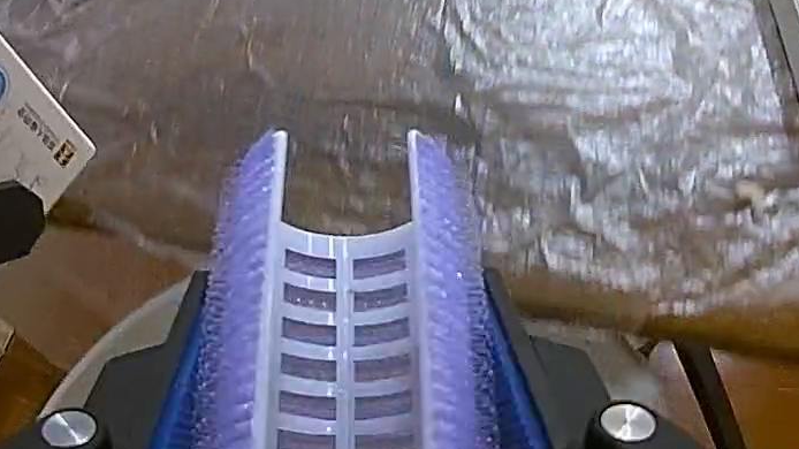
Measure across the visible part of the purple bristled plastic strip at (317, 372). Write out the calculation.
Real size ≈ 3.9 cm
Endpoints: (200, 372), (492, 372)
Size in the image = 492 - 200 = 292 px
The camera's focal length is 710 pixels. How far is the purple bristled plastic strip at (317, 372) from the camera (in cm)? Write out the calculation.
Depth = focal length × real size / size in the image = 710 × 3.9 / 292 = 9.5 cm
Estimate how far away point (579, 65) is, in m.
0.186
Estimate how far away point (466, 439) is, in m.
0.082
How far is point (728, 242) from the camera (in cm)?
14.1
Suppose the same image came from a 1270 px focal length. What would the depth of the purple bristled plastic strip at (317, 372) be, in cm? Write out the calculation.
Depth = focal length × real size / size in the image = 1270 × 3.9 / 292 = 17.0 cm
